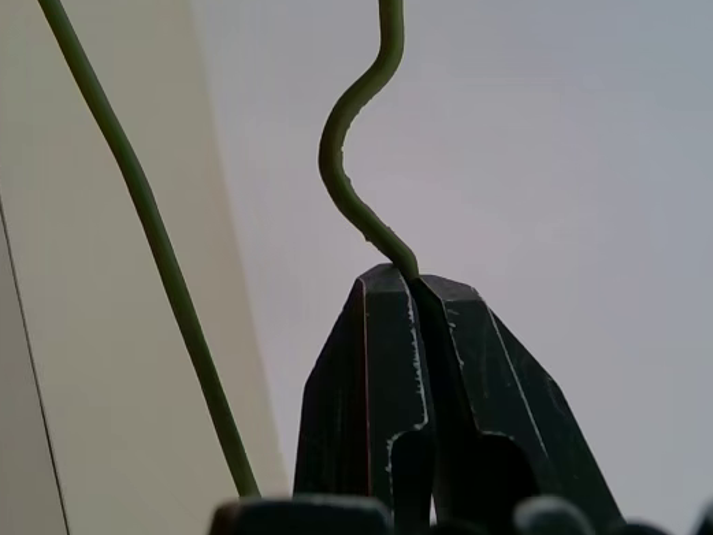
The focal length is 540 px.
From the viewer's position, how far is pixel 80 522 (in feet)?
1.246

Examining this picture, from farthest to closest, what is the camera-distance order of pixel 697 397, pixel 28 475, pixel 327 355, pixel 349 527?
pixel 697 397, pixel 28 475, pixel 327 355, pixel 349 527

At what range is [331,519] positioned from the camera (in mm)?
50

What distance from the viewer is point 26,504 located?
0.336 metres

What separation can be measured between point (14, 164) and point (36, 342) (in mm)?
128

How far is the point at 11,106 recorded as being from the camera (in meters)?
0.397

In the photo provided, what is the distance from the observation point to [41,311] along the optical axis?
384 millimetres

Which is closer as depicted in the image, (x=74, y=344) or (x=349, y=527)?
(x=349, y=527)

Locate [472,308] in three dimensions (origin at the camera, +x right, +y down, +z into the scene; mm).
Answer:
(16, 6, 74)

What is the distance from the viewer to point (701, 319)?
586 mm

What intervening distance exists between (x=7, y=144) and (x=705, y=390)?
699 mm

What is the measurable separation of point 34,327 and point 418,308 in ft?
1.232

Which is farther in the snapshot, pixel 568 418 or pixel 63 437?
pixel 63 437

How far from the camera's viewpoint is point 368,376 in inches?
2.55

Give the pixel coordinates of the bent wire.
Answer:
(349,118)

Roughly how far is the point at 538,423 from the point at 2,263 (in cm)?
38.8

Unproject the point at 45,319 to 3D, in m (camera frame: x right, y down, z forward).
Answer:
(-0.220, 0.037, 0.387)

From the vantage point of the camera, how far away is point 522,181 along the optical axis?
598mm
